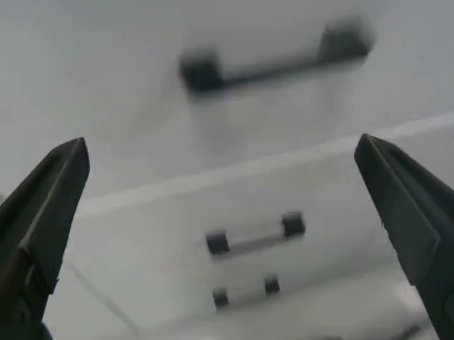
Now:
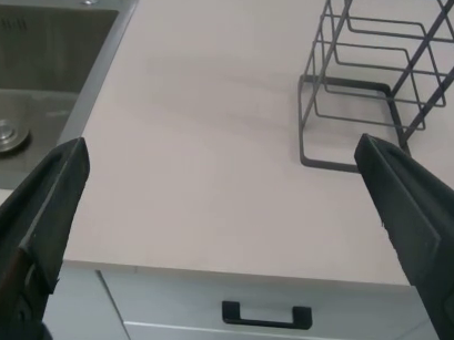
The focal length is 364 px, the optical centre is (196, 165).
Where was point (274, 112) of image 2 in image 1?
out of view
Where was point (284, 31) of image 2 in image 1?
out of view
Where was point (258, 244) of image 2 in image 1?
out of view
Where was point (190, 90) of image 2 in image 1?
out of view
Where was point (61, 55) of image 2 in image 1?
out of view
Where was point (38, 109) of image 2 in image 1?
out of view
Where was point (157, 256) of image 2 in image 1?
out of view
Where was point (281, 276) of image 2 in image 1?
out of view
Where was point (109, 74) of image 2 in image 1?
out of view
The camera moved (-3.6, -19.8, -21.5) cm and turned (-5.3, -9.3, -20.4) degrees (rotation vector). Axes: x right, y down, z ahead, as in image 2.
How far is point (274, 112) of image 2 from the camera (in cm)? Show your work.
Match in image 1: out of view, so can't triangulate
Depth ≈ 46.0 cm
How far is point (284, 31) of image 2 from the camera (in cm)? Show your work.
Match in image 1: out of view, so can't triangulate
Depth ≈ 59.4 cm
